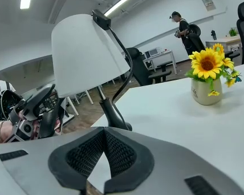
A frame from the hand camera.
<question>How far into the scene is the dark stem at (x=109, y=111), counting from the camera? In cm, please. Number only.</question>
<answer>27.5</answer>
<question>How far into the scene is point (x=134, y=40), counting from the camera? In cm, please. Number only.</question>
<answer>355.7</answer>
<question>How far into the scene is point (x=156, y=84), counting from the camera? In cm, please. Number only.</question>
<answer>59.7</answer>
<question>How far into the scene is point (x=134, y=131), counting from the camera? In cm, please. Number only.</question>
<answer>29.4</answer>
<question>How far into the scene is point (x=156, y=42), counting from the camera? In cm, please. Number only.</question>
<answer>325.1</answer>
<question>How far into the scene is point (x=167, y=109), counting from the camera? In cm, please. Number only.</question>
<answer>32.9</answer>
